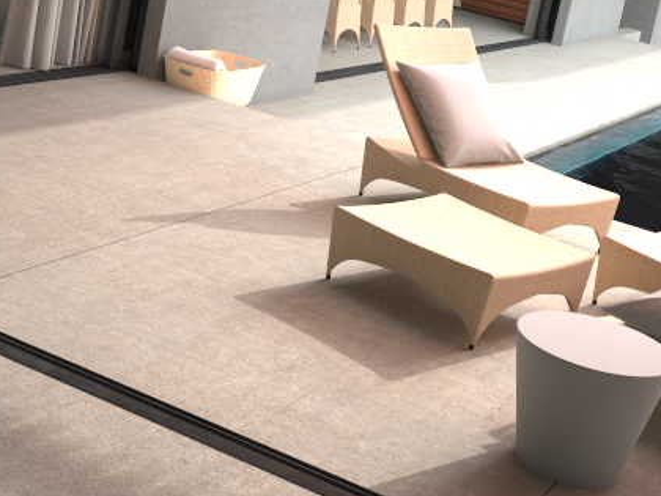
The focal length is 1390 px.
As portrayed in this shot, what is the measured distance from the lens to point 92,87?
7854 millimetres

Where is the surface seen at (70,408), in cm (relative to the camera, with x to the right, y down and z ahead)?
(-73, 44, 394)

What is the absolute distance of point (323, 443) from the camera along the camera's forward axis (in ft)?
13.5

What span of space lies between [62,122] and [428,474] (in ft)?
11.8

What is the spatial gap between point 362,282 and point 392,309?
0.89 ft

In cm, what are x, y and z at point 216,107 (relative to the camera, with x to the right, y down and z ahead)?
(-66, -81, 797)

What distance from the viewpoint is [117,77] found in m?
8.22

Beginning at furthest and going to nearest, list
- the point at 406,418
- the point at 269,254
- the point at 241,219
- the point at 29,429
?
the point at 241,219
the point at 269,254
the point at 406,418
the point at 29,429

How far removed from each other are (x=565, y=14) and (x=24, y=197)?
10.9 metres

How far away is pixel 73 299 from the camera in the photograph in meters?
4.76

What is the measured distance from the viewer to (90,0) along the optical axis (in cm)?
818

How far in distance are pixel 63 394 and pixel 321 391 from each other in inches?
33.5

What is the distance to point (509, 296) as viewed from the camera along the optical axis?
5.08 metres

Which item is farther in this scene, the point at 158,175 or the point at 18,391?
the point at 158,175

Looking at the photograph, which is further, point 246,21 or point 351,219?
point 246,21

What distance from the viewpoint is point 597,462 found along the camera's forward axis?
4118 millimetres

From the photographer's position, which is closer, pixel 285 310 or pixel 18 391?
pixel 18 391

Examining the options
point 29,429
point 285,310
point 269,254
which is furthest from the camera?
point 269,254

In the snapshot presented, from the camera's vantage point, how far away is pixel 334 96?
1045 centimetres

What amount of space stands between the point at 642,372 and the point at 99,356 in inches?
64.6

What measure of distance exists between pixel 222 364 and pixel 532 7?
11.9 meters

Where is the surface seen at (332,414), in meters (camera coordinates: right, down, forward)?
(0.01, 0.50, 4.30)

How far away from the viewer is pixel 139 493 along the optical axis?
3.57 m
